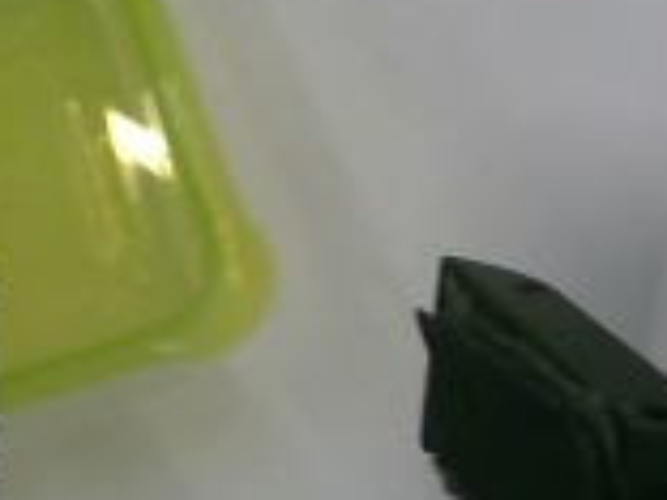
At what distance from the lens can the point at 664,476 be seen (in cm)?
7.6

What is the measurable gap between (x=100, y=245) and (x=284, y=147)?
5.5cm

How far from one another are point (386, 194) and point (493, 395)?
0.502 ft

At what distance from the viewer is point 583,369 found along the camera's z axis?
83 mm

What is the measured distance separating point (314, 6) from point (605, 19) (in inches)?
2.96

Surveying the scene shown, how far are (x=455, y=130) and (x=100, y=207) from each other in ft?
0.307

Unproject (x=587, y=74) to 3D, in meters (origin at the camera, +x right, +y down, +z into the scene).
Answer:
(0.063, -0.045, 0.258)

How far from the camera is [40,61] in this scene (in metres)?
0.257

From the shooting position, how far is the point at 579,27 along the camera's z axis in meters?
0.263

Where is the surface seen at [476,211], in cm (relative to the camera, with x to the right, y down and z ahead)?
(3.4, -0.9, 24.1)

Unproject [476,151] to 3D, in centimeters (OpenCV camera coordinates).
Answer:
(3.4, -2.5, 24.8)

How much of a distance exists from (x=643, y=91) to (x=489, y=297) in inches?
6.92

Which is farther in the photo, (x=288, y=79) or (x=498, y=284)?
(x=288, y=79)

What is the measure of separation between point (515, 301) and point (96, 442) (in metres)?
0.145

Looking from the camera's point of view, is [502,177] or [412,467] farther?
[502,177]

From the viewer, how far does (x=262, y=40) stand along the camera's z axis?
0.857 ft

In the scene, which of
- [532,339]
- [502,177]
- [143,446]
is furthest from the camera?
[502,177]

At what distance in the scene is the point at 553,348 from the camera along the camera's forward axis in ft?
0.284

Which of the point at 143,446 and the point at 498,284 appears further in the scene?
the point at 143,446

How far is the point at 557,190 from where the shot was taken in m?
0.244

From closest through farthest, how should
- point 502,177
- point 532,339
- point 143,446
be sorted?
point 532,339 < point 143,446 < point 502,177

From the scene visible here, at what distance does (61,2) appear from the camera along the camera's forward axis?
265mm

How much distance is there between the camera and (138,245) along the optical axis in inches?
9.26
